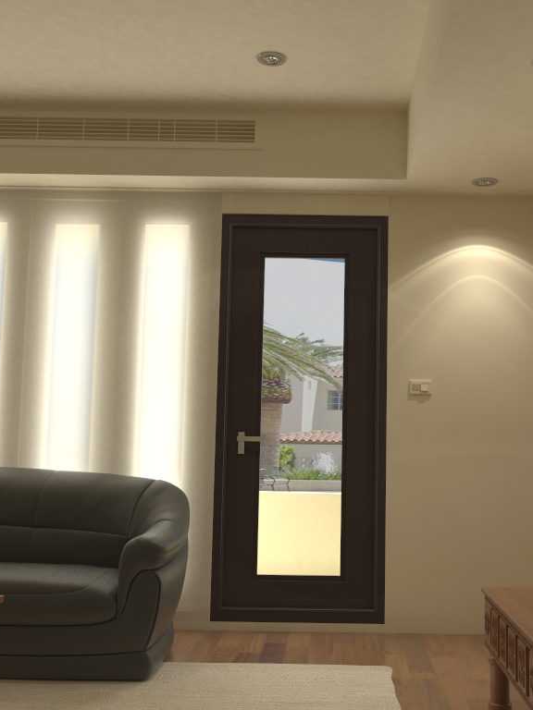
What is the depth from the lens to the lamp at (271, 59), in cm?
410.5
